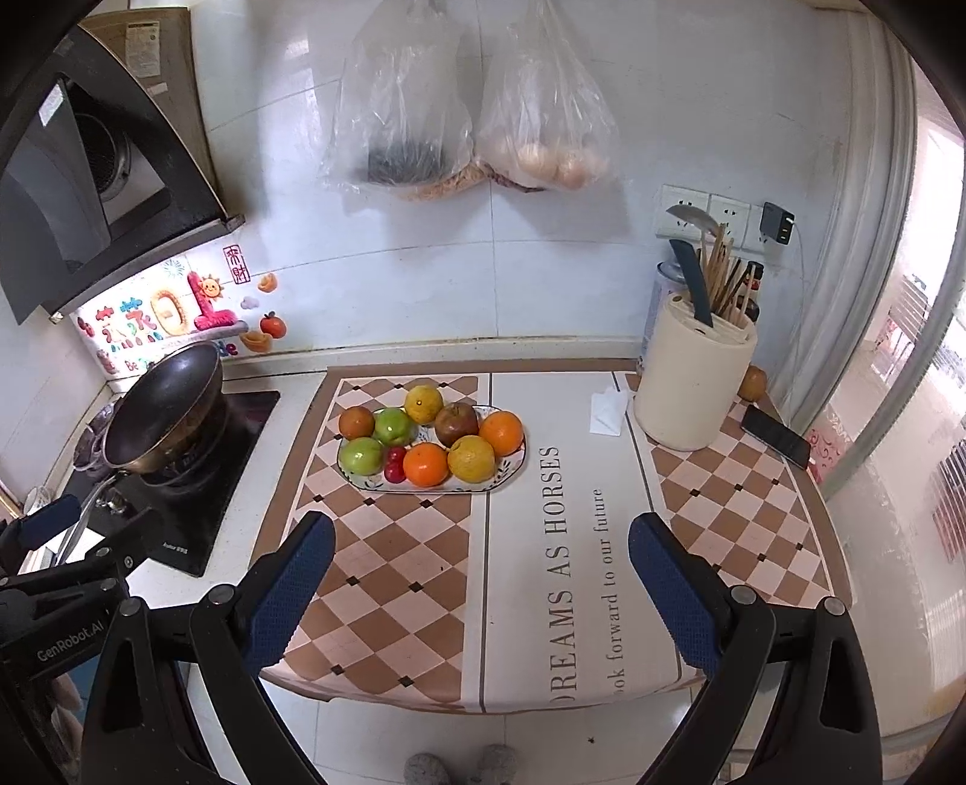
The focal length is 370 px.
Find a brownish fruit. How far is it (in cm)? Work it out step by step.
Pixel: (457, 421)
Opposite edges: (435, 432), (475, 413)
Apparent size = sqrt((475 - 435)^2 + (432 - 413)^2) = 44 px
True size ≈ 6.1 cm
Distance from the camera = focal length * true size / apparent size = 370 * 6.1 / 44 = 51.3 cm
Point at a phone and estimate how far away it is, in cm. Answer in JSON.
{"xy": [762, 426], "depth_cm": 52.6}
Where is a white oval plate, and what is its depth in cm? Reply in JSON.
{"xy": [508, 467], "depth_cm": 50.9}
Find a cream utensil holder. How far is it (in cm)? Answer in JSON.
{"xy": [695, 366], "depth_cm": 42.2}
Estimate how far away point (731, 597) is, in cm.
6.8
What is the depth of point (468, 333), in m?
0.67
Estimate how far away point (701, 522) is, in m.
0.43
